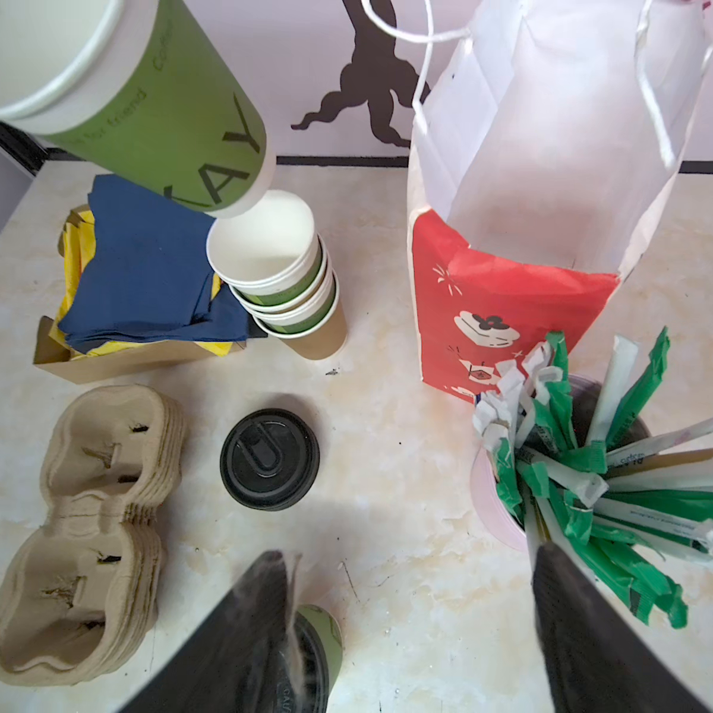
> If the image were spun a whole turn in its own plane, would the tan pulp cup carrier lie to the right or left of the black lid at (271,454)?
left
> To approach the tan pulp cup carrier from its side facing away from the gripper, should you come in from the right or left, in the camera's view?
left
